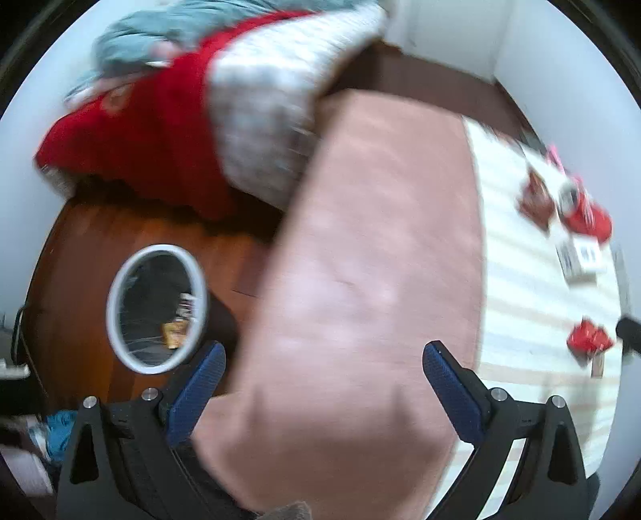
Query: For this image, determine the depth of point 504,366. (in meters)
Result: 0.166
Query: I want to know how far point 221,210 is from the camera. (in meters)
Result: 0.638
Query: I need to know: is point 301,419 over 0.3 metres from the camera? Answer yes or no.
Result: no
Query: Judging from the image, how far is point 468,121 from point 364,469, in meters?
Result: 0.489
Query: Checking: how far is point 301,419 from point 497,296, in meters?
Result: 0.205
Query: In this picture, how far from the camera is point 171,227, in meters?
Result: 0.755
